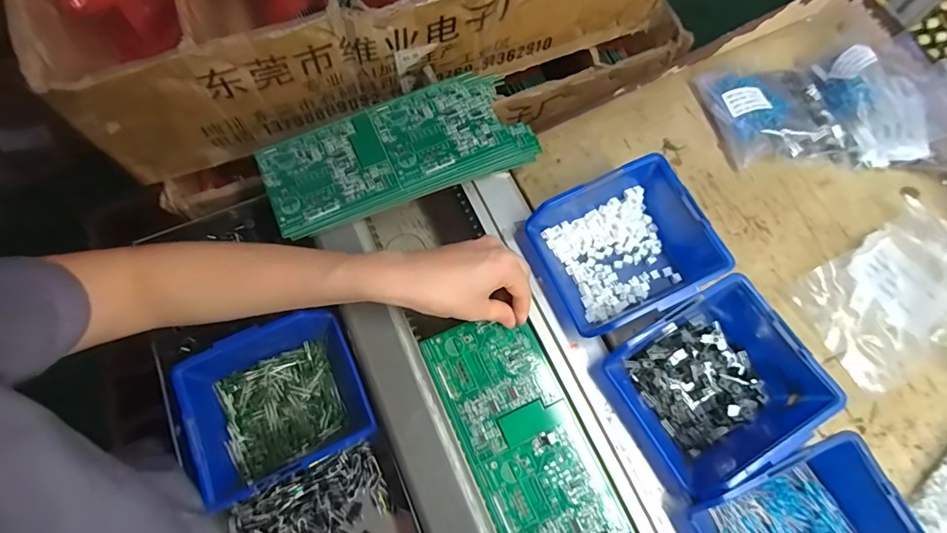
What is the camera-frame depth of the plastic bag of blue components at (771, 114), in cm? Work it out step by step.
Edge pixels: (693, 84), (844, 159)
Physical size across the view ~ 17.0 cm
Size in pixels = sqrt((844 - 693)**2 + (159 - 84)**2) = 169 px
Focal length ~ 470 px
Distance from the camera = focal length * physical size / size in pixels = 470 * 17.0 / 169 = 47.3 cm
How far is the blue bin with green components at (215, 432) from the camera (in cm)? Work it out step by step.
Edge pixels: (185, 441), (354, 363)
Physical size across the view ~ 16.0 cm
Size in pixels = sqrt((354 - 185)**2 + (441 - 363)**2) = 186 px
Distance from the camera = focal length * physical size / size in pixels = 470 * 16.0 / 186 = 40.4 cm
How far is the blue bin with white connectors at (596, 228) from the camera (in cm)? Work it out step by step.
Edge pixels: (542, 288), (698, 205)
Physical size across the view ~ 15.3 cm
Size in pixels = sqrt((698 - 542)**2 + (288 - 205)**2) = 177 px
Distance from the camera = focal length * physical size / size in pixels = 470 * 15.3 / 177 = 40.6 cm
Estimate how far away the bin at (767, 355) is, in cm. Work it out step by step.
Edge pixels: (638, 447), (799, 339)
Physical size across the view ~ 15.3 cm
Size in pixels = sqrt((799 - 638)**2 + (447 - 339)**2) = 194 px
Distance from the camera = focal length * physical size / size in pixels = 470 * 15.3 / 194 = 37.1 cm
